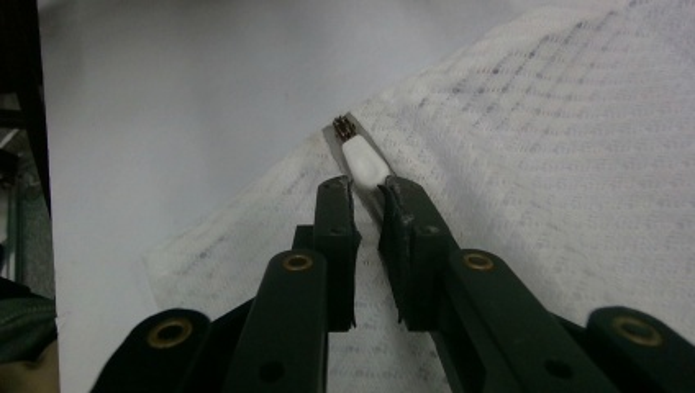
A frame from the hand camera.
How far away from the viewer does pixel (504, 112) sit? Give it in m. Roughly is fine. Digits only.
0.12

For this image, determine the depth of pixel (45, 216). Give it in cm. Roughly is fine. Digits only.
96

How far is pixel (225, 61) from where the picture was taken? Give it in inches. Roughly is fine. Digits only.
6

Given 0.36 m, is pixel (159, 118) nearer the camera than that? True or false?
True

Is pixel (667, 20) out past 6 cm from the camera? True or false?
True

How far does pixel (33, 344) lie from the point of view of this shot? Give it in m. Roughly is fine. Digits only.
0.27

